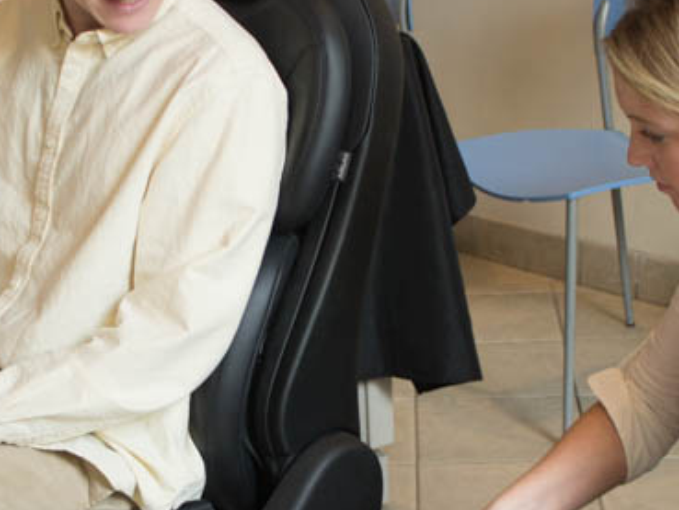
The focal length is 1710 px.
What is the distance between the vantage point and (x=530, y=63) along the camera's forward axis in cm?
372

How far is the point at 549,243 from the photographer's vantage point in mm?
3827

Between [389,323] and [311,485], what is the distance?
894 millimetres

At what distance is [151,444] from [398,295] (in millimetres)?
990

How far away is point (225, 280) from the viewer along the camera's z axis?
1731 millimetres

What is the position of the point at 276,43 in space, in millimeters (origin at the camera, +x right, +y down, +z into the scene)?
(-68, -228, 1855)

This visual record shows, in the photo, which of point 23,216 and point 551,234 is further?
point 551,234

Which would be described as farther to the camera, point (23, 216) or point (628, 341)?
point (628, 341)

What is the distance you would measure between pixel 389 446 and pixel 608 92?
93cm

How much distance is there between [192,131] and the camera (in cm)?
176

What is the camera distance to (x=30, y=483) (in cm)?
171

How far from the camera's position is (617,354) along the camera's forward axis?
3.37 meters

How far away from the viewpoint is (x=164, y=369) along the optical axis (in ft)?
5.66

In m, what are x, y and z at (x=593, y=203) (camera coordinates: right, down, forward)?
(0.55, -0.11, 3.73)

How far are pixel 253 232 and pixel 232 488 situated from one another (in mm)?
285

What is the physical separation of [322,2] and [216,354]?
1.32 ft

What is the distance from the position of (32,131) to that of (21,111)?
0.03m

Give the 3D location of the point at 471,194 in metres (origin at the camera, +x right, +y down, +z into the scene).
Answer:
(0.23, -0.10, 2.95)

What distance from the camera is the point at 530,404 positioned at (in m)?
3.19

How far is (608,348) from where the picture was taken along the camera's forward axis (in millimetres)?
3409
